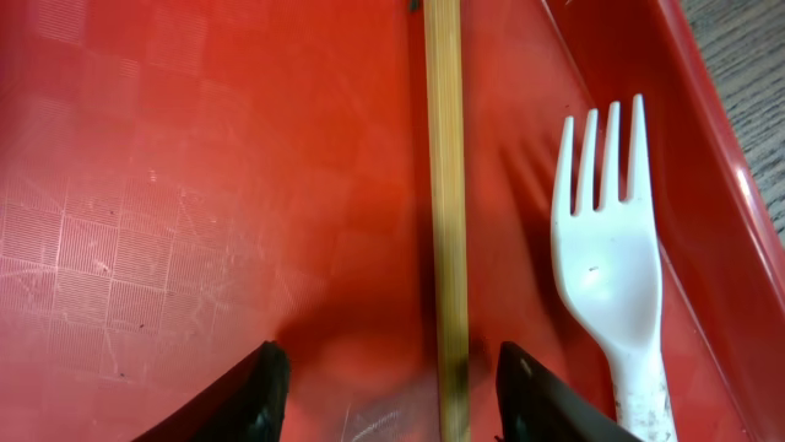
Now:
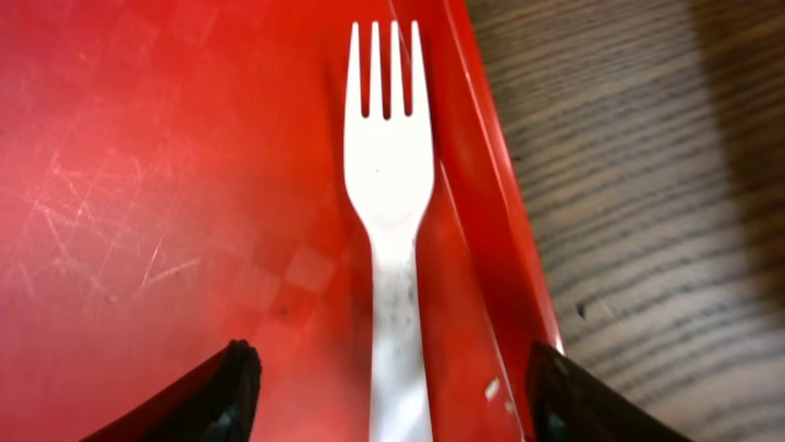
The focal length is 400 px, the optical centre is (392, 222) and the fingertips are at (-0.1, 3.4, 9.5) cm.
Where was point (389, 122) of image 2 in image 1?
[602, 213]
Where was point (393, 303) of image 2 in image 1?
[649, 421]
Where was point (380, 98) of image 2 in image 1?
[591, 188]
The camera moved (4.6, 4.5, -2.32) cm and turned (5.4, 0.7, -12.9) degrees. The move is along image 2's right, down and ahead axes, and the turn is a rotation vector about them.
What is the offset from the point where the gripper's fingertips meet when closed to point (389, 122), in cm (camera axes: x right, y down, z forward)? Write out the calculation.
Same point in image 1: (602, 213)
Lens distortion: small
Without the rotation = (602, 213) rotated by (-5.4, -0.7, 12.9) degrees = (590, 297)
Shift in x = 590 − 389 = 201 px
Pixels from centre = 590 − 392 = 198 px
Depth = (focal length × move right − pixels from centre × move ahead) ÷ shift = (400 × 4.6 − 198 × (-2.32)) ÷ 201 = (1840 − (-459.36)) ÷ 201 = 2299.36 ÷ 201 = 11.4 cm
Right of the camera = (x − centre x) × depth ÷ focal length = (389 − 392) × 11.4 ÷ 400 = -0.1 cm
Down from the camera = (y − centre y) × depth ÷ focal length = (122 − 222) × 11.4 ÷ 400 = -2.9 cm
Offset = (right, down, depth) − fingertips = (-0.1, -2.9, 11.4) − (-0.1, 3.4, 9.5) = (0.0, -6.3, 1.9) cm
Between the fingers? no
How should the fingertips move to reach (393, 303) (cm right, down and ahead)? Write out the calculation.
Same point in image 1: (649, 421)
Lens distortion: small
Without the rotation = (649, 421) rotated by (-5.4, -0.7, 12.9) degrees = (600, 525)
Shift in y = 525 − 303 = 222 px
Pixels from centre = 525 − 222 = 303 px
Depth = (focal length × move down − pixels from centre × move ahead) ÷ shift = (400 × 4.5 − 303 × (-2.32)) ÷ 222 = (1800 − (-702.96)) ÷ 222 = 2502.96 ÷ 222 = 11.3 cm
Right of the camera = (x − centre x) × depth ÷ focal length = (393 − 392) × 11.3 ÷ 400 = 0.0 cm
Down from the camera = (y − centre y) × depth ÷ focal length = (303 − 222) × 11.3 ÷ 400 = 2.3 cm
Offset = (right, down, depth) − fingertips = (0.0, 2.3, 11.3) − (-0.1, 3.4, 9.5) = (0.1, -1.1, 1.8) cm
Between the fingers? no
